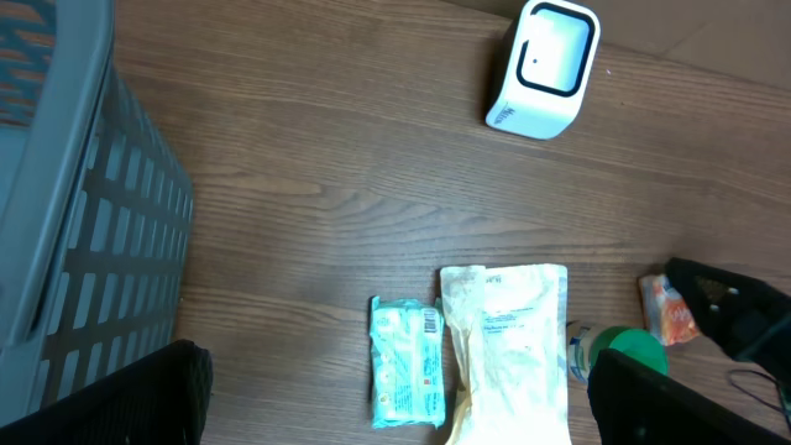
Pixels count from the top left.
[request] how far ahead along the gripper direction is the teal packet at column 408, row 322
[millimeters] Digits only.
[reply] 247
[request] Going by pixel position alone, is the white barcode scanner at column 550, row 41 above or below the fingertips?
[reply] Above.
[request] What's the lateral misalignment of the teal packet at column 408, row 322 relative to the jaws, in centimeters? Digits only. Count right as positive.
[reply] +1.1
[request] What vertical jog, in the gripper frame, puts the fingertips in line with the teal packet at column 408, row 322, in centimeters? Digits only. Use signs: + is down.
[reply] +19.4
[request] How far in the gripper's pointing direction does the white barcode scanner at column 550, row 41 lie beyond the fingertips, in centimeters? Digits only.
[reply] 38.5
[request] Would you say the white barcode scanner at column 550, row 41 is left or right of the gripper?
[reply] right
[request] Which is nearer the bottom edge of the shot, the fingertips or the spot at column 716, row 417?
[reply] The spot at column 716, row 417.
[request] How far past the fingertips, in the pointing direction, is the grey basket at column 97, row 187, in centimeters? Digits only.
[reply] 10.1
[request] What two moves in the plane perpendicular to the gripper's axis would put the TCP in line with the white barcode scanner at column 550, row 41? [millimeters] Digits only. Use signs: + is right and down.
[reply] [+159, -60]
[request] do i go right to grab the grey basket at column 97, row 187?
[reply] No.
